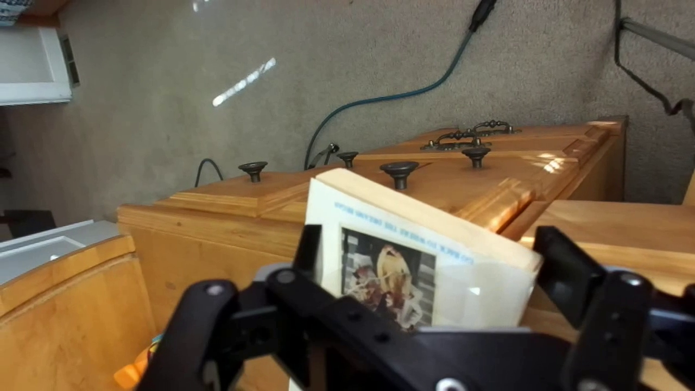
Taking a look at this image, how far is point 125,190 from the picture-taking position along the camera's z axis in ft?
7.88

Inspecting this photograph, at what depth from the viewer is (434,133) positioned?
34.90 inches

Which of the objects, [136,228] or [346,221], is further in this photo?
[136,228]

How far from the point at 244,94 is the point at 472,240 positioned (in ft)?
4.70

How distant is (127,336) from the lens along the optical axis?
401 millimetres

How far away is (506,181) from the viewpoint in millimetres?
308

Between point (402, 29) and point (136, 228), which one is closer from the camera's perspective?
point (136, 228)

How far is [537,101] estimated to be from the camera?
83.5cm

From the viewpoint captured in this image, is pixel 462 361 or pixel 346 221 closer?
pixel 462 361

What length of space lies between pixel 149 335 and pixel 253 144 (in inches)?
45.32

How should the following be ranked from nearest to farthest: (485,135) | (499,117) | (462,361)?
(462,361)
(485,135)
(499,117)

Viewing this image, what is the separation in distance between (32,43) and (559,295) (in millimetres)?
3212

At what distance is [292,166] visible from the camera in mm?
1388

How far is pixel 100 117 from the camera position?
2354 mm

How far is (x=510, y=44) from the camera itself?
2.760ft

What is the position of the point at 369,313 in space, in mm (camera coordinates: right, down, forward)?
(4, 27, 92)

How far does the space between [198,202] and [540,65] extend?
73.6 cm

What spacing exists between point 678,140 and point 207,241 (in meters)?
0.81

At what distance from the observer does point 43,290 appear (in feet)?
1.14

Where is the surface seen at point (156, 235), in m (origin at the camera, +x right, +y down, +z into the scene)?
(-0.179, 0.036, 0.368)

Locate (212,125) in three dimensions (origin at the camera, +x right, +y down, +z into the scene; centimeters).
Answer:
(-56.8, -29.4, 164.2)

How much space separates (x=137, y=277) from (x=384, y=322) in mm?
394

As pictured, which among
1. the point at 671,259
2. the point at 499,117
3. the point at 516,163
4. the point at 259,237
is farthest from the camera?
the point at 499,117
